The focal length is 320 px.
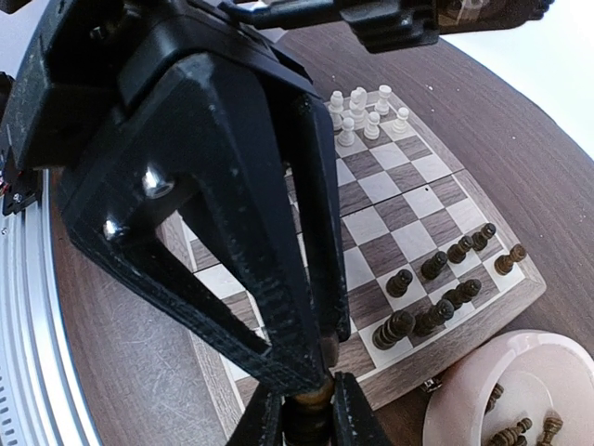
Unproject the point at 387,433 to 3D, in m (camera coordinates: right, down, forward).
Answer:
(0.063, 0.156, 0.189)

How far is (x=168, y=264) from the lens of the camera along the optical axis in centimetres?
8.1

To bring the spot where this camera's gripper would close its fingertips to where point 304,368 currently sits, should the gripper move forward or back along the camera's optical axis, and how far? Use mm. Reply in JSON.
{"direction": "back", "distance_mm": 21}

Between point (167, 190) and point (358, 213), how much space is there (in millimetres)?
211

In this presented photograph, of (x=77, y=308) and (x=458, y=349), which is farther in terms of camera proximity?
(x=77, y=308)

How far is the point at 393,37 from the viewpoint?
74 mm

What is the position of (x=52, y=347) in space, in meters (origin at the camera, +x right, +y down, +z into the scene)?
(-0.232, 0.118, 0.213)

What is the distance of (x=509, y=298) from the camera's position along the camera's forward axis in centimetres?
21.6

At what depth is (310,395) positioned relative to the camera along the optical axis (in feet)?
0.26

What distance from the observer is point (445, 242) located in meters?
0.24

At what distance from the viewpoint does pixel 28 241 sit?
0.27m

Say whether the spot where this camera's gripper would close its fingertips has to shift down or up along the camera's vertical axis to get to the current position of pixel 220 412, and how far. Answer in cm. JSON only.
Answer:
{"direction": "down", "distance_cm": 7.3}

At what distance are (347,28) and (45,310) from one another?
62.0cm

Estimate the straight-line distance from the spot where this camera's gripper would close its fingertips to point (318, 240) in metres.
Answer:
0.05

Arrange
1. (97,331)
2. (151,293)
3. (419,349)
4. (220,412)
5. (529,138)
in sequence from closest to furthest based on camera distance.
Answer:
(151,293) < (220,412) < (419,349) < (97,331) < (529,138)

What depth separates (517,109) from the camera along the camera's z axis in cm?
39.1

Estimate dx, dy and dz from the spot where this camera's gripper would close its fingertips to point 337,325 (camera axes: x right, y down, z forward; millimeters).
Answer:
(10, -21, 4)

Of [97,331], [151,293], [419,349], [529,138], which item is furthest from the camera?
[529,138]

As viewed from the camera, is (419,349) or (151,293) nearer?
(151,293)

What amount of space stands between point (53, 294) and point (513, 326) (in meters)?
0.44

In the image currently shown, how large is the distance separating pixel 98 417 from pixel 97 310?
9.6cm

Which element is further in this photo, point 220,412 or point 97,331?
point 97,331

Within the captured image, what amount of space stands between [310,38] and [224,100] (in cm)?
51.6

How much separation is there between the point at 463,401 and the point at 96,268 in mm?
328

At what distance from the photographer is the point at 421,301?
21.9cm

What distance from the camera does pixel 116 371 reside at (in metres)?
0.21

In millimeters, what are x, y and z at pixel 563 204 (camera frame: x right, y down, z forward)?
(325, -20, 296)
